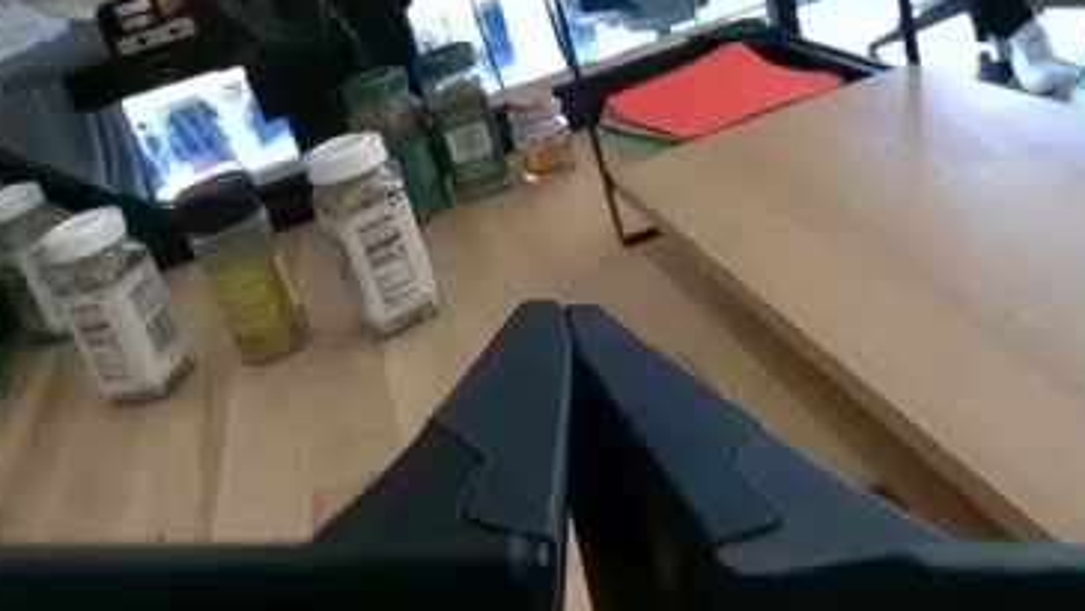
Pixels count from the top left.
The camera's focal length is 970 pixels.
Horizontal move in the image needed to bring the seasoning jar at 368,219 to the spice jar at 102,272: left.
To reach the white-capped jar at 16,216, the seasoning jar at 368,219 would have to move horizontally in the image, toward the left.
